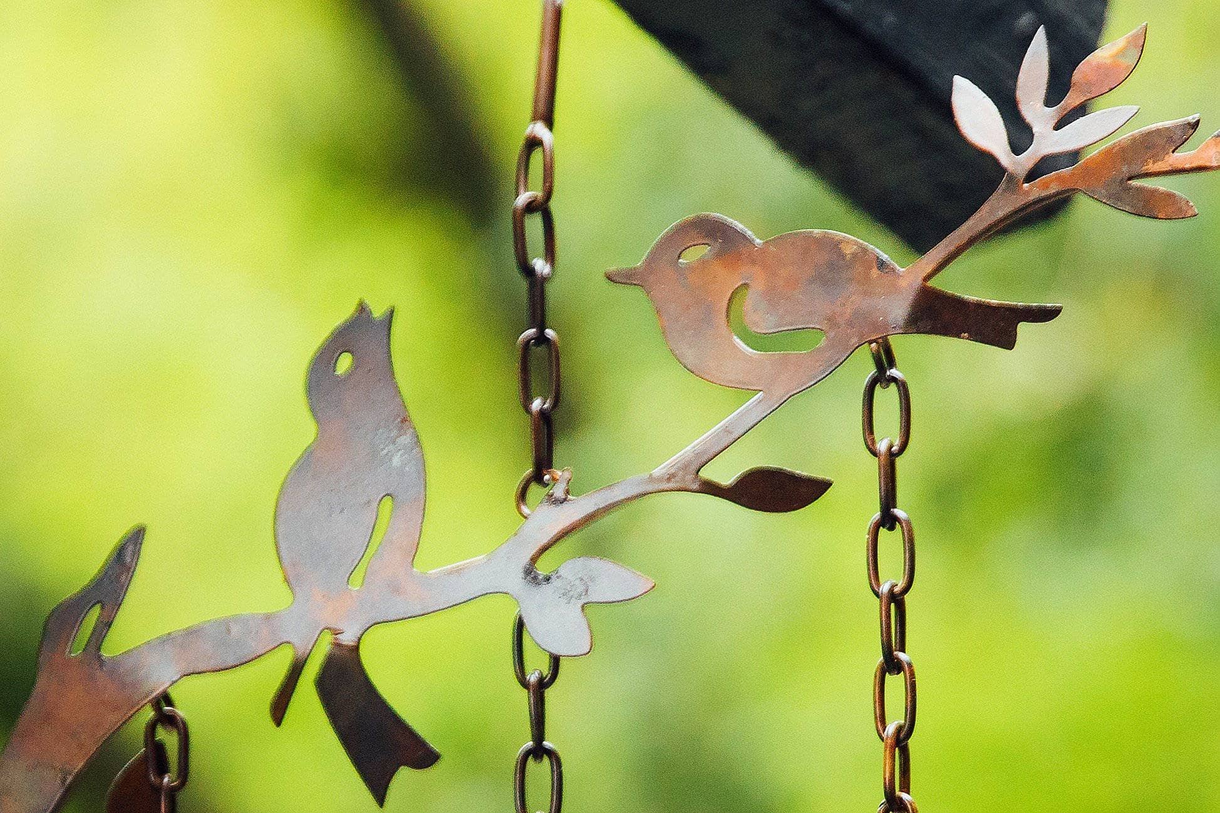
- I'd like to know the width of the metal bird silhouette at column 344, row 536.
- 2.9 centimetres.
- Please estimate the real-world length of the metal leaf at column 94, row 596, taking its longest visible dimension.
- 3.4 centimetres.
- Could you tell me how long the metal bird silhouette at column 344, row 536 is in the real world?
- 10.4 centimetres.
